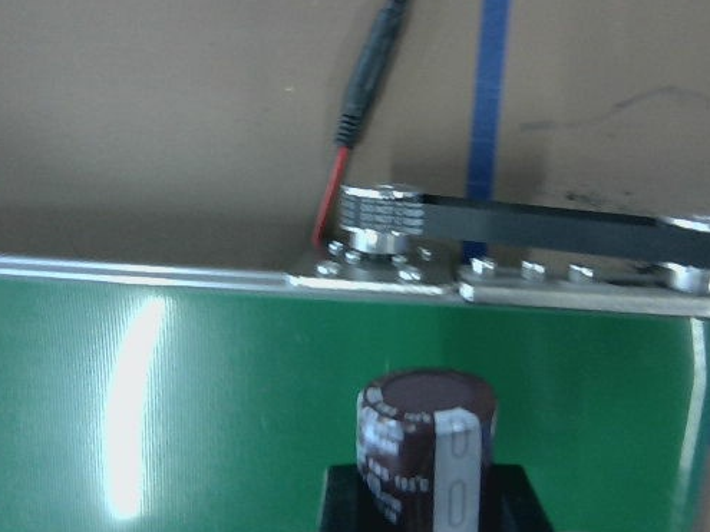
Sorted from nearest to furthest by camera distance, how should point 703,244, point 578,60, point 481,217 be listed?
point 703,244 < point 481,217 < point 578,60

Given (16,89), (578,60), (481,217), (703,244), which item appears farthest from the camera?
(16,89)

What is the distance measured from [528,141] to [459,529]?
155mm

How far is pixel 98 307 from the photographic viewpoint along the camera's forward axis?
0.663 feet

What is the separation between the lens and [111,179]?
0.263 meters

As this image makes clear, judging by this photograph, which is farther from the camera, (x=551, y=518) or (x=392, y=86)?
(x=392, y=86)

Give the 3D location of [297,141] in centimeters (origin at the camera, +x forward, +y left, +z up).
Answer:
(25.2, 2.2, 4.7)

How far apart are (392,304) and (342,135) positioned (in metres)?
0.080

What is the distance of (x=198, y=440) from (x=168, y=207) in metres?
0.097

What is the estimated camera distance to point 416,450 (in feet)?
0.430

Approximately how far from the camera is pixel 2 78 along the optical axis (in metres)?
0.258

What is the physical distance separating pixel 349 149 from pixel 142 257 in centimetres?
9.4

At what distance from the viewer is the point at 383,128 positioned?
0.814 feet

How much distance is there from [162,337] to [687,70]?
20.2 centimetres

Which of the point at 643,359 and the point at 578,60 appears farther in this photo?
the point at 578,60

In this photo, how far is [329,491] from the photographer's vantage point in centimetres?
14.0

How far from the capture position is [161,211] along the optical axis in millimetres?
264

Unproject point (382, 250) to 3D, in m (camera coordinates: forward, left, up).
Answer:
(0.215, -0.009, 0.005)

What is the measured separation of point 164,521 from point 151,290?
7.8cm

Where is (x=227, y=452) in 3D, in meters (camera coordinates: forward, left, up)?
(0.210, 0.040, -0.058)

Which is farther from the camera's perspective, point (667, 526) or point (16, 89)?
point (16, 89)

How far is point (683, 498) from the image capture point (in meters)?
0.200

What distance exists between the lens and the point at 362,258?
21.6 centimetres
